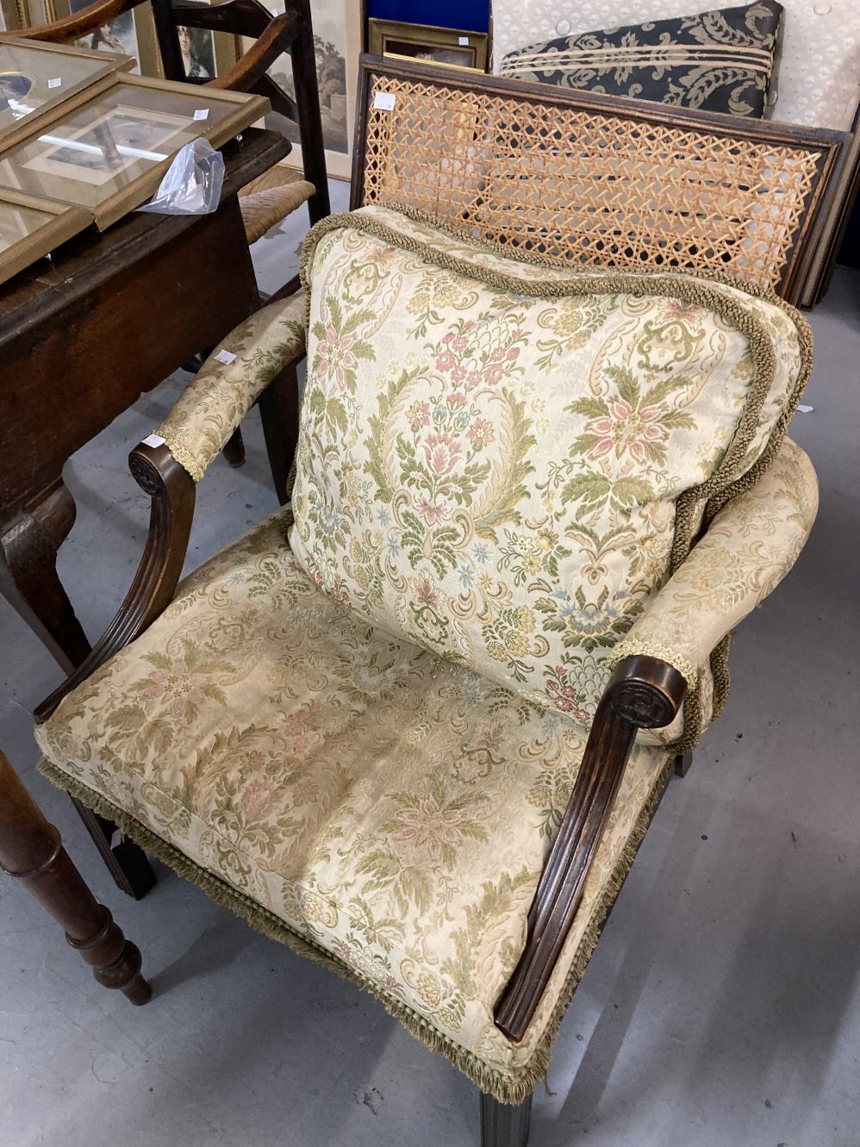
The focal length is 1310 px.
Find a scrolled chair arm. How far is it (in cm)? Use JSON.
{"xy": [659, 690], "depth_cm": 112.9}
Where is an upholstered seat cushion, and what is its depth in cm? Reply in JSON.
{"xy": [349, 796], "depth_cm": 132.0}
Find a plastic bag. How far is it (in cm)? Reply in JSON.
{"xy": [190, 181], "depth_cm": 156.9}
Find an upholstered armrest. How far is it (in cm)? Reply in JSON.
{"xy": [190, 464], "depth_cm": 145.6}
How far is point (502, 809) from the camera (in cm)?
129.4
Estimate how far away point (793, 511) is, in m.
1.292
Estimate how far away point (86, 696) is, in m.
1.410
